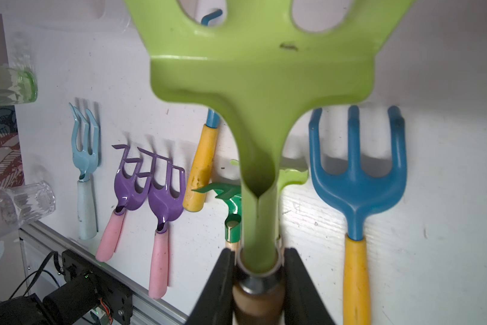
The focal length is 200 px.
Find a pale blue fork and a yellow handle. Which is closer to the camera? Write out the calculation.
Pale blue fork: pixel (85, 160), depth ≈ 33.9 cm
Yellow handle: pixel (356, 283), depth ≈ 18.2 cm
Compare the depths: 18.2 < 33.9
Closer: yellow handle
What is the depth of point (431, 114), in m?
0.161
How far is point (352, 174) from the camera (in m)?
0.173
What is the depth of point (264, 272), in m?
0.071
